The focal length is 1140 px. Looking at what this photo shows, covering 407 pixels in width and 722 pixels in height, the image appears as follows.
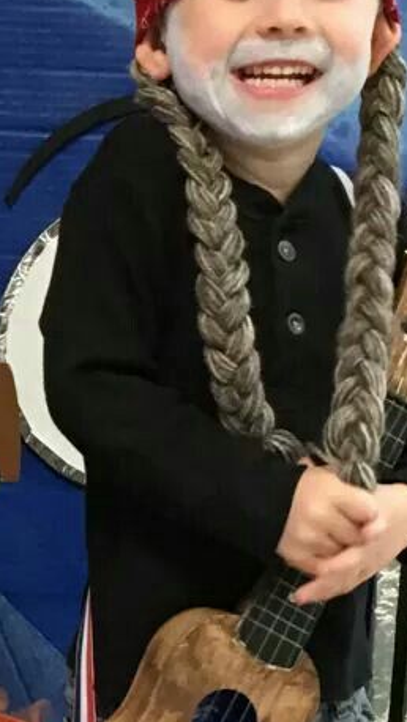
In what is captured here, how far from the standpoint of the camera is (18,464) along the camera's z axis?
1387mm

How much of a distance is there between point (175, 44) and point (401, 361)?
0.30m

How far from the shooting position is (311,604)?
85 cm

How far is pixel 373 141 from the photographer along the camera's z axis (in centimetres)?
91

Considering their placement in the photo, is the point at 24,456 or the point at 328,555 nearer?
the point at 328,555

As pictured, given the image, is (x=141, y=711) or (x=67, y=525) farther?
(x=67, y=525)

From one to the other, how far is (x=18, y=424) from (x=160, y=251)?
0.58 metres

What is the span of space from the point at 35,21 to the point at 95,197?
542 millimetres

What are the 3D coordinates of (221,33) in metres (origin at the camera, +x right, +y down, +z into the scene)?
(0.01, -0.24, 0.83)

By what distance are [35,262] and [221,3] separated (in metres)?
0.57

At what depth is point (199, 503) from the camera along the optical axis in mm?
796

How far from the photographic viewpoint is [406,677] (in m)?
1.41

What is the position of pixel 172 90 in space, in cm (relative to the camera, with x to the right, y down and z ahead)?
(-2, -21, 88)

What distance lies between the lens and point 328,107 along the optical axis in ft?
2.80

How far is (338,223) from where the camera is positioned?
0.93 meters

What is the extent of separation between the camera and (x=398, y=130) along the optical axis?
918 millimetres

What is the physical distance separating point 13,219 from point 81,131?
0.13m

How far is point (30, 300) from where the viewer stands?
4.44 feet

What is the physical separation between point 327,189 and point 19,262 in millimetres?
530

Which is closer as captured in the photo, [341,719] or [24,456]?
[341,719]

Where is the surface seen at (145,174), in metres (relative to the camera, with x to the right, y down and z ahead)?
(-0.04, -0.14, 0.86)
